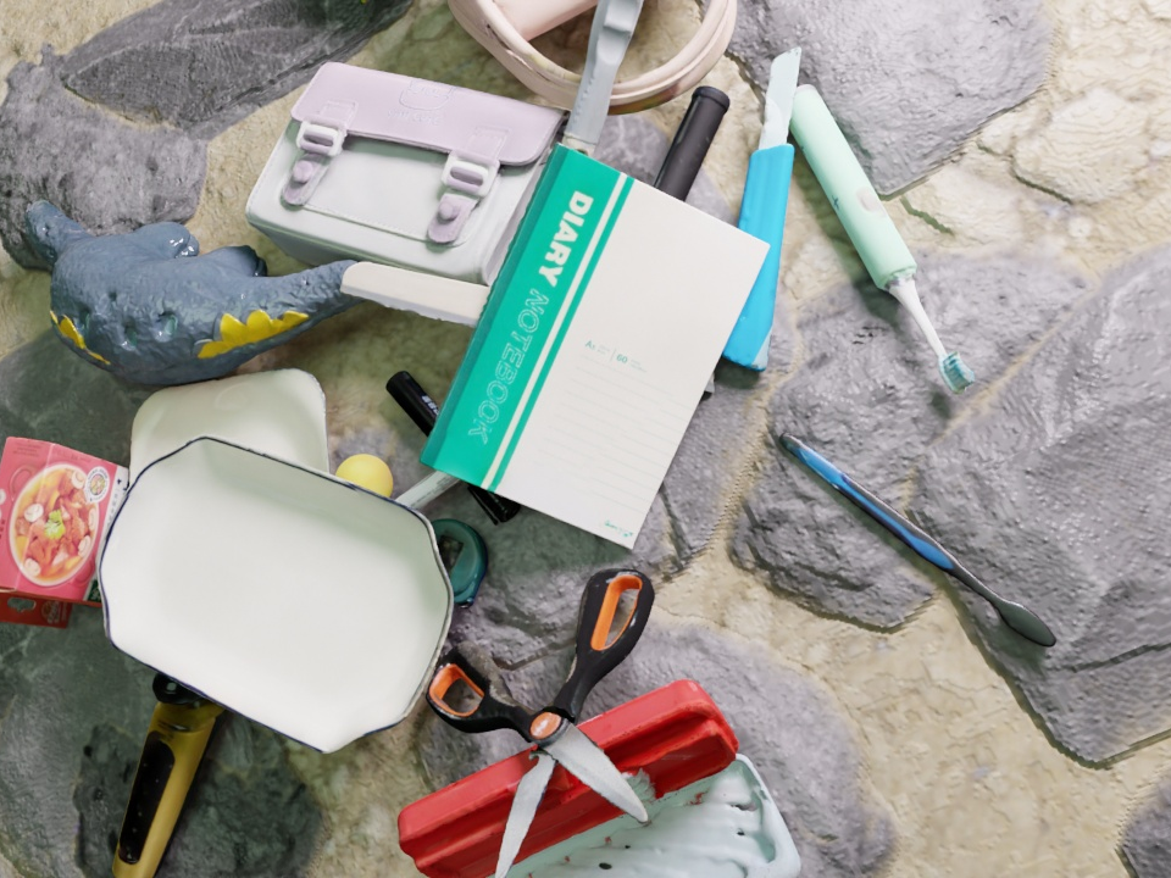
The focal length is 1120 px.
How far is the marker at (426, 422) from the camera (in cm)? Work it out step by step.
Opposite edges: (393, 375), (511, 519)
Physical size across the line of sight ≈ 12.7 cm
Size in the image = √((511 - 393)² + (519 - 375)²) = 186 px
Depth = focal length · physical size / size in the image = 1120 · 12.7 / 186 = 76.5 cm
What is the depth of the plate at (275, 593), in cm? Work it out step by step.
Opposite edges: (111, 524), (436, 663)
Physical size across the line of sight ≈ 23.1 cm
Size in the image = √((436 - 111)² + (663 - 524)²) = 353 px
Depth = focal length · physical size / size in the image = 1120 · 23.1 / 353 = 73.3 cm
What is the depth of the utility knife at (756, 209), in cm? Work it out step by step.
Opposite edges: (783, 54), (744, 367)
Physical size across the line of sight ≈ 20.0 cm
Size in the image = √((783 - 744)² + (367 - 54)²) = 315 px
Depth = focal length · physical size / size in the image = 1120 · 20.0 / 315 = 71.1 cm
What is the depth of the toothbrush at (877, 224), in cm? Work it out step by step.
Opposite edges: (795, 93), (961, 393)
Physical size across the line of sight ≈ 21.1 cm
Size in the image = √((961 - 795)² + (393 - 93)²) = 343 px
Depth = focal length · physical size / size in the image = 1120 · 21.1 / 343 = 68.9 cm
